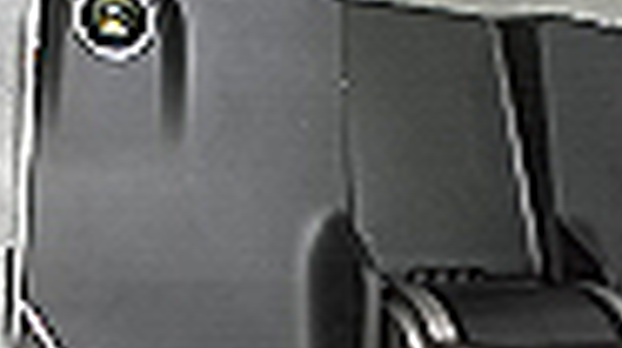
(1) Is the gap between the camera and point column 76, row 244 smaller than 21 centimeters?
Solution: no
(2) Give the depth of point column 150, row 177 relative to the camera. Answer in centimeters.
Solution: That's 42.0 centimeters.
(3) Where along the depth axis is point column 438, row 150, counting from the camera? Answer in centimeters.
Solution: It's 54.0 centimeters away.
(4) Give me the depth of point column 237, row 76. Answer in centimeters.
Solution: It's 45.2 centimeters away.
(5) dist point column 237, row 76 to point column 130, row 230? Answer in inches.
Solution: ~5.4 inches
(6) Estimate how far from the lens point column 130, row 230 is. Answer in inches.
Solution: Roughly 16.1 inches from the viewpoint.
